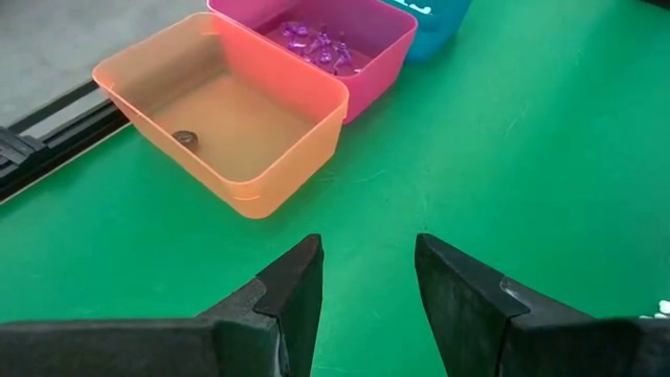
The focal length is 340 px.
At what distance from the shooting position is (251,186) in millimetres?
238

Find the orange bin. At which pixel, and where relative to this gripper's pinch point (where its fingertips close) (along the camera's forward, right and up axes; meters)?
(284, 157), offset (0.133, -0.048, 0.043)

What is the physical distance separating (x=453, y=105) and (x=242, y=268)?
0.930 feet

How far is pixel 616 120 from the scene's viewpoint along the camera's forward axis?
0.379 m

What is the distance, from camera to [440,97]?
38.7cm

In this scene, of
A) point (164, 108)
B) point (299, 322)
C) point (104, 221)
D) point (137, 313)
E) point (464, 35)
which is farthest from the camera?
point (464, 35)

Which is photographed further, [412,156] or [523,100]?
[523,100]

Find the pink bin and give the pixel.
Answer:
(382, 52)

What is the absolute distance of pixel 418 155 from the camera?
13.39 inches

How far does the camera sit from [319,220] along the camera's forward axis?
11.66 inches

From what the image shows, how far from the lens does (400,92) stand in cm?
38.9

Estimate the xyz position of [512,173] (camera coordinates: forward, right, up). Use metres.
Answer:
(0.332, 0.172, 0.017)

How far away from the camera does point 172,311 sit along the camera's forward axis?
0.825 ft

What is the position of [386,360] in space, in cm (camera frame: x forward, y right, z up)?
(23.7, 3.4, -11.9)

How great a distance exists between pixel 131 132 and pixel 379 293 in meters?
0.293

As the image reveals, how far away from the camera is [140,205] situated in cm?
29.9

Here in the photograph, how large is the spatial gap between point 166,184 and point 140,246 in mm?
62

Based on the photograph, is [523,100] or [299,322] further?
[523,100]

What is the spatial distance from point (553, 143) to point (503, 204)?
4.21 inches
